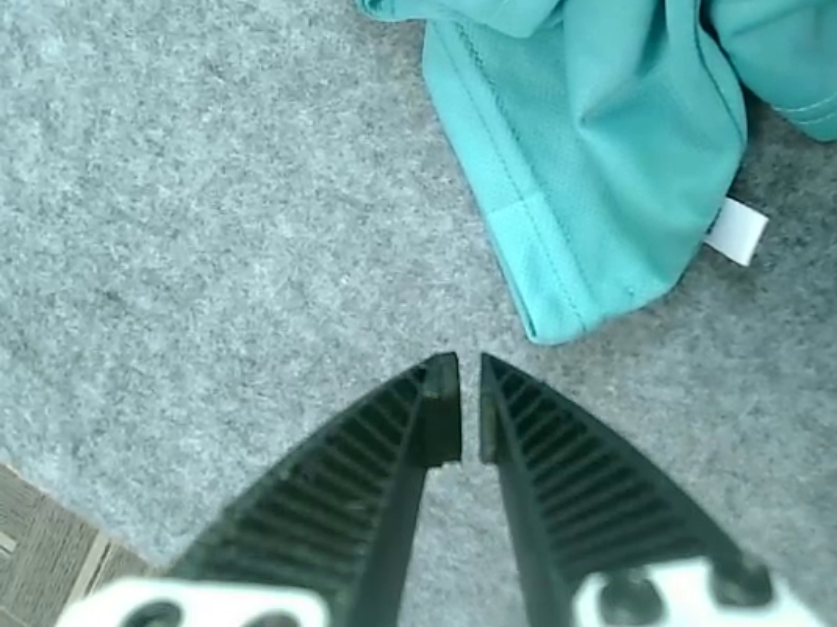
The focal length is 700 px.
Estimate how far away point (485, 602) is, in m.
0.220
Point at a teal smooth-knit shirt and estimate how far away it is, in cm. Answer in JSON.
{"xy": [626, 111], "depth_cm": 17.8}
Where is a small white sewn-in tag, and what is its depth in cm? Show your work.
Pixel: (736, 233)
Edge pixels: (724, 256), (749, 207)
Apparent span = sqrt((749 - 724)**2 + (256 - 207)**2) = 55 px
Actual span ~ 1.4 cm
Distance from the camera = focal length * actual span / apparent span = 700 * 1.4 / 55 = 17.8 cm
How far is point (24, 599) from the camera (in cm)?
109.1
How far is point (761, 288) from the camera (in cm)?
19.1
